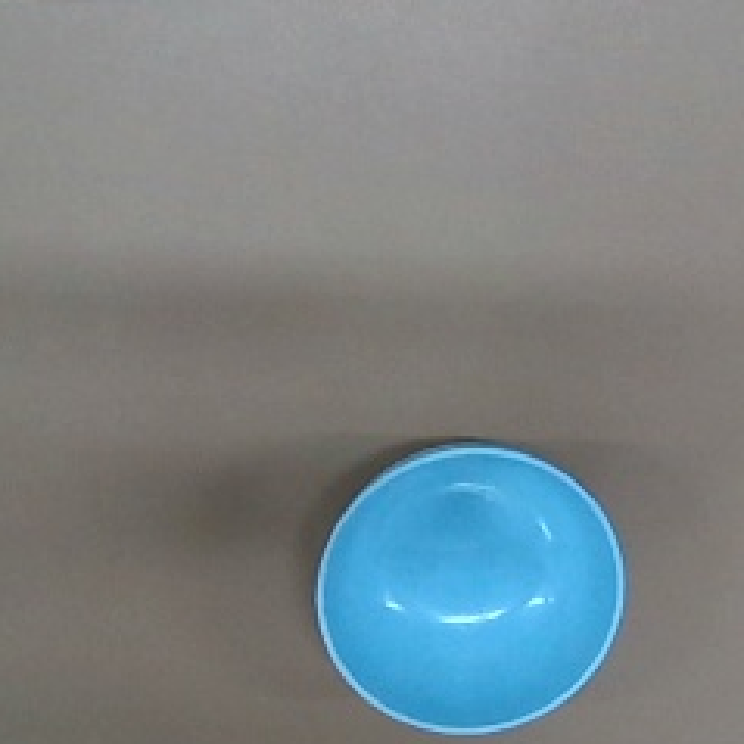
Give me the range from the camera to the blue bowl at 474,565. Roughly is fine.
Somewhere near 57cm.
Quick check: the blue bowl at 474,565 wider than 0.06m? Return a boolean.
true
